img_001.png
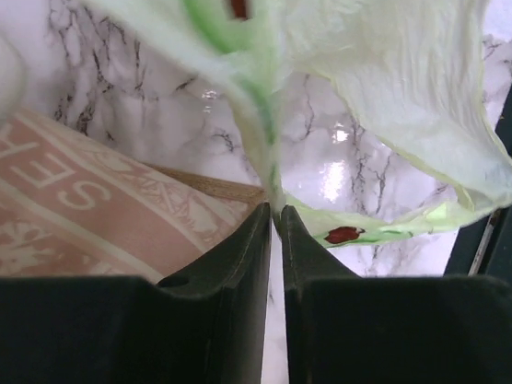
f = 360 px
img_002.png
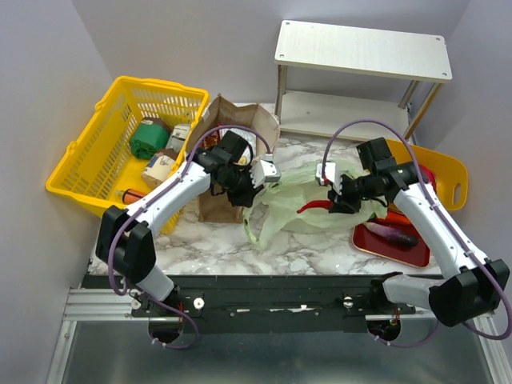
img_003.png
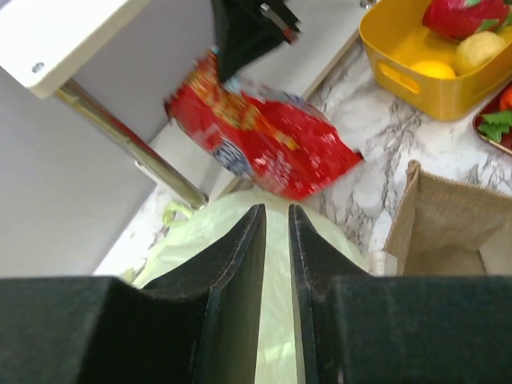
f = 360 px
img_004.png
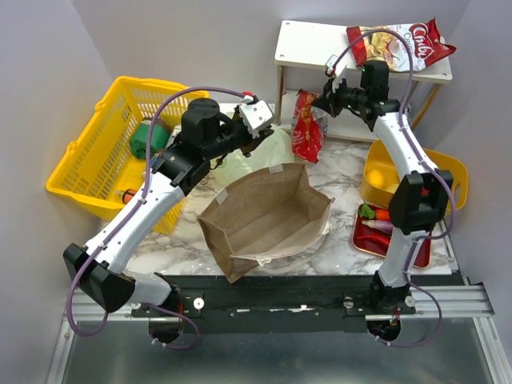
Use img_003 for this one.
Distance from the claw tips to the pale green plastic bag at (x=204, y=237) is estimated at 9.8 in.
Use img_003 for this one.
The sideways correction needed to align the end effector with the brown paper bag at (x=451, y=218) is 5.5 in to the right.
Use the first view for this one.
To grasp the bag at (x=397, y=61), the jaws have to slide right.
